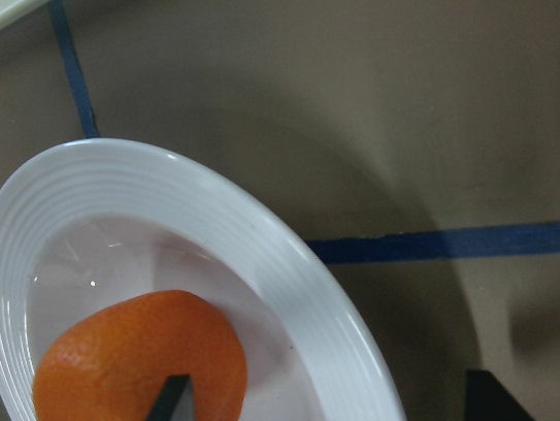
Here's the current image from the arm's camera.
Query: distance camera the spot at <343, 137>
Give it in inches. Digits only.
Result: 6.2
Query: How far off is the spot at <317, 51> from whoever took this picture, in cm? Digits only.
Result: 15.6
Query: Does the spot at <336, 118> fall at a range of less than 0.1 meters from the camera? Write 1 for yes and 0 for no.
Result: 0
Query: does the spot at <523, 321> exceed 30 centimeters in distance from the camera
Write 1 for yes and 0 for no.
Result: 0
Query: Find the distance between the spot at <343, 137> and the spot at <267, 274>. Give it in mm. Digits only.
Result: 52
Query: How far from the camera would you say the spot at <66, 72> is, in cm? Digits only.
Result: 21.6
